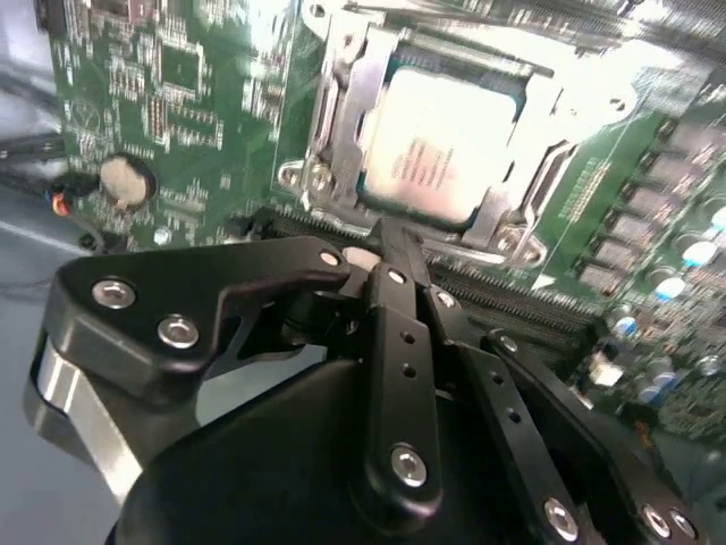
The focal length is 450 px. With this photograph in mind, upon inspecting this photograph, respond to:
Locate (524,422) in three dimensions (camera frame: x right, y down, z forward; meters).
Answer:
(0.031, 0.029, 0.083)

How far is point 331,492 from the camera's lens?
62mm

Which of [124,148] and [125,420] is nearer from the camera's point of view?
[125,420]

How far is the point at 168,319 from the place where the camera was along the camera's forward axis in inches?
2.80

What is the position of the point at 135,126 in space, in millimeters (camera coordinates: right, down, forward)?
(-88, -56, 173)

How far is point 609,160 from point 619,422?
0.405 ft

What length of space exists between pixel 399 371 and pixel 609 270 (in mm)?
114

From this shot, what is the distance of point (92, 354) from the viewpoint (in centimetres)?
6.6

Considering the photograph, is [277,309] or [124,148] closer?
[277,309]

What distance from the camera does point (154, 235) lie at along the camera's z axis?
19.8 centimetres

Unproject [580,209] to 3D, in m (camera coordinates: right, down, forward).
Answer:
(0.075, -0.021, 0.154)

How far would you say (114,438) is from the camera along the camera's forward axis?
0.063 meters

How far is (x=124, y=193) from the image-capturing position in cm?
18.4

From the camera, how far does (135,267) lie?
0.078m

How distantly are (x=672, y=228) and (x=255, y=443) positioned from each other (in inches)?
6.07

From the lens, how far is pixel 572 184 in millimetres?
150

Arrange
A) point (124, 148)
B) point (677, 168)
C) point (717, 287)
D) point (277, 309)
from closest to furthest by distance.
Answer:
point (277, 309), point (677, 168), point (717, 287), point (124, 148)

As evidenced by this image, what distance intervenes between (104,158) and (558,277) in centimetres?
18.6

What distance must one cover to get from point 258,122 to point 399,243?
0.069m

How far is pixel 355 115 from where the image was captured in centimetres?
14.6

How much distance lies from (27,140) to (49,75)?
3.2 cm

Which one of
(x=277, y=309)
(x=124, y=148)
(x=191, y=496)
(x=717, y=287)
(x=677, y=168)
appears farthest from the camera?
(x=124, y=148)

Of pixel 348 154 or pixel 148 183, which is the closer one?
pixel 348 154
